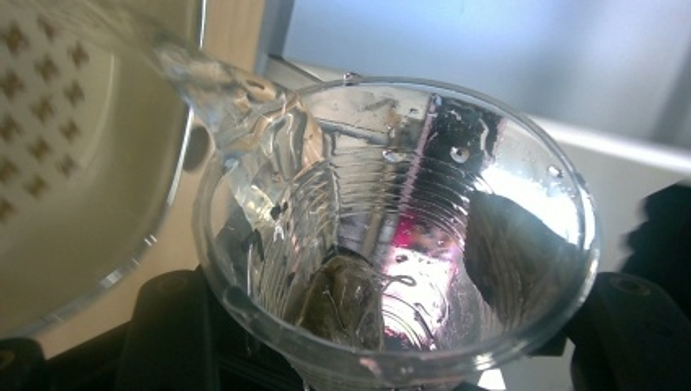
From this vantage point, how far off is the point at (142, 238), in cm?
Maybe 13.1cm.
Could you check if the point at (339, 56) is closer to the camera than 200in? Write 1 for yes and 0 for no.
1
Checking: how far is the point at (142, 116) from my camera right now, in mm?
Approximately 132mm.
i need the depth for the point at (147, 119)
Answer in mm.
Its depth is about 133mm.
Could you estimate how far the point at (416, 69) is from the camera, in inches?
Maybe 63.9in.
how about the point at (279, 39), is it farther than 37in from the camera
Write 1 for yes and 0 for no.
1
